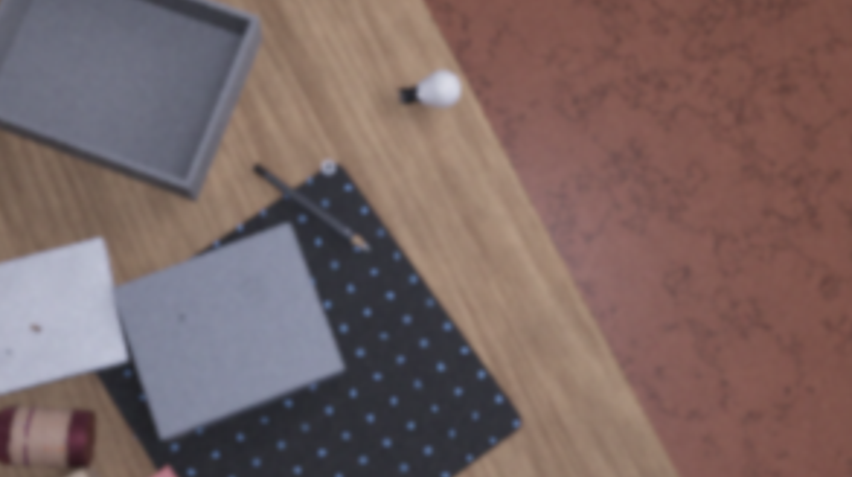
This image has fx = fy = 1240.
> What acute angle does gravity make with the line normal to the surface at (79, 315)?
Roughly 0 degrees
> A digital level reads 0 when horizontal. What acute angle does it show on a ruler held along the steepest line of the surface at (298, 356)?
Roughly 0 degrees
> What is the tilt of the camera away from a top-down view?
Roughly 10 degrees
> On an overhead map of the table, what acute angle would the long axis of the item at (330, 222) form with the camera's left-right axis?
Roughly 35 degrees
